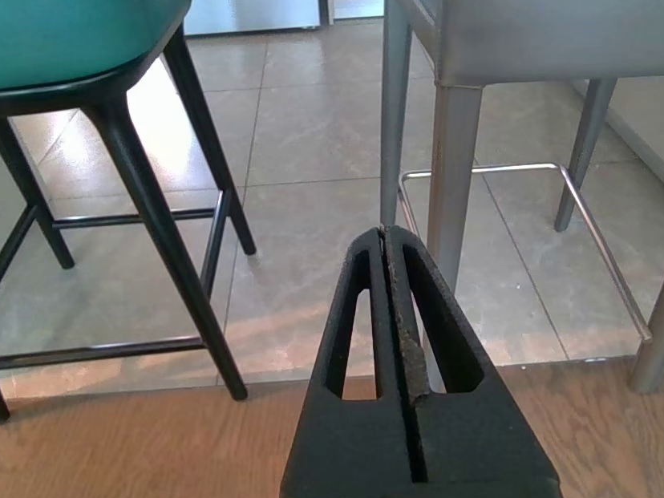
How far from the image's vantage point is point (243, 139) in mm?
1528

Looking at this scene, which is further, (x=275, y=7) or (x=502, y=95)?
(x=275, y=7)

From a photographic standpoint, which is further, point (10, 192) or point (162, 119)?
point (162, 119)

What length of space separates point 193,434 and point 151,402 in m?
0.10

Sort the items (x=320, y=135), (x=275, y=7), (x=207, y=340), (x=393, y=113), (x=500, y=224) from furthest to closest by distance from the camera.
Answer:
(x=275, y=7)
(x=320, y=135)
(x=500, y=224)
(x=393, y=113)
(x=207, y=340)

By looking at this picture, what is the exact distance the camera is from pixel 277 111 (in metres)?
1.65

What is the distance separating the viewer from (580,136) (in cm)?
99.4

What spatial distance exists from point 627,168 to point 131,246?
1224 mm

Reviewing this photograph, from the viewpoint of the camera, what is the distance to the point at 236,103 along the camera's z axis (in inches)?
67.27

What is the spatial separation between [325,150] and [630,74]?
3.339ft

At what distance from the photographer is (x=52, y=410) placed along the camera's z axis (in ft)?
2.85

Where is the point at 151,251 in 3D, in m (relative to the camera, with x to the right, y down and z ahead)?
(-0.403, 0.006, 1.163)

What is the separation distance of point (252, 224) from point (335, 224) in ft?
0.64

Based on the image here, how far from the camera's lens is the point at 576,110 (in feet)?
5.05

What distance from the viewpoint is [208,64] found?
6.473ft

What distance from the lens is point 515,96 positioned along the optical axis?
1.64 meters

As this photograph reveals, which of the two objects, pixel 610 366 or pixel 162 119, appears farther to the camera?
pixel 162 119

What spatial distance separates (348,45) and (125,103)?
63.94 inches

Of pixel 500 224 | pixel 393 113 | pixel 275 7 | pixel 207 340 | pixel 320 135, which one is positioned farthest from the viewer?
pixel 275 7

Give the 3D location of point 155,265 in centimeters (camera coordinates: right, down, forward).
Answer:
(-38.2, 3.7, 112.5)

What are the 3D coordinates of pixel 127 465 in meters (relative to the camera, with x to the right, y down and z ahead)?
(-0.313, 0.332, 0.787)

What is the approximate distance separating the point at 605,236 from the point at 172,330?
924mm

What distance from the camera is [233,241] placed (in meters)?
1.18
